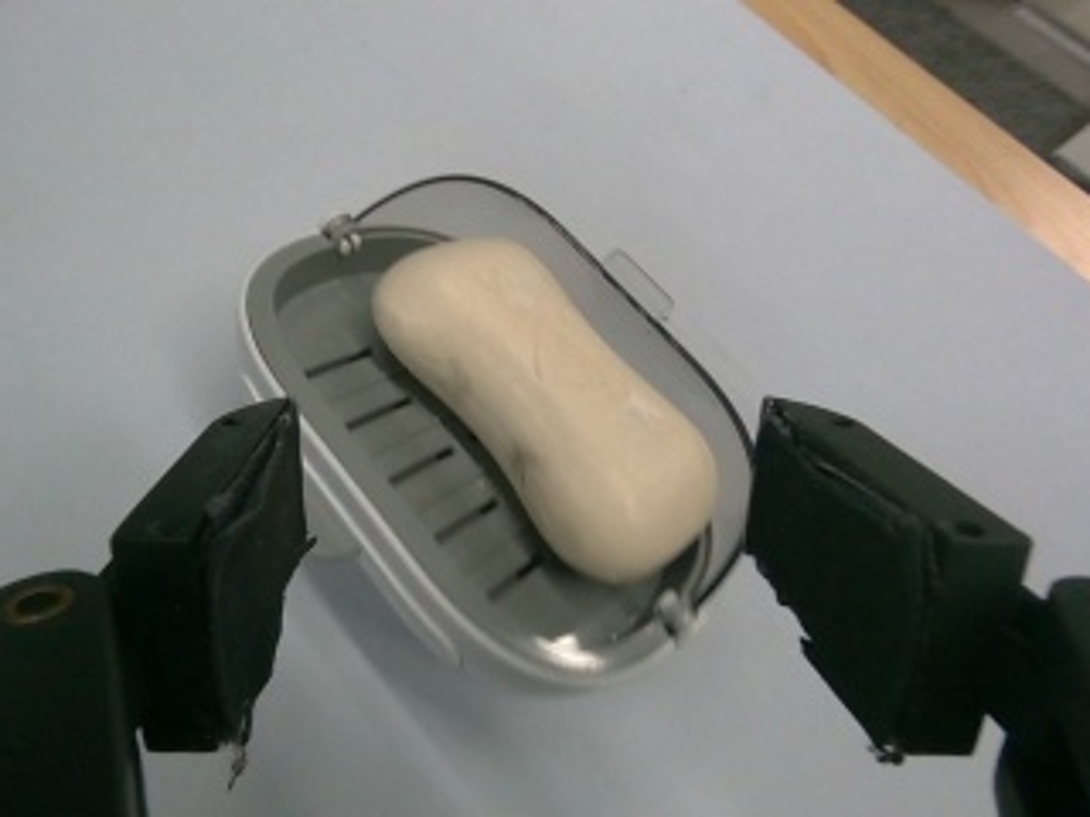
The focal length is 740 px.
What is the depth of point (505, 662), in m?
0.15
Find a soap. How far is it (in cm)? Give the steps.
Pixel: (601, 451)
Endpoints: (409, 256), (679, 549)
Apparent span = √((679 − 409)² + (549 − 256)²) = 398 px
Real span ≈ 9.5 cm
Distance = focal length × real span / apparent span = 740 × 9.5 / 398 = 17.7 cm
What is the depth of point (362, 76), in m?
0.27
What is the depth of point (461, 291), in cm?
17.8
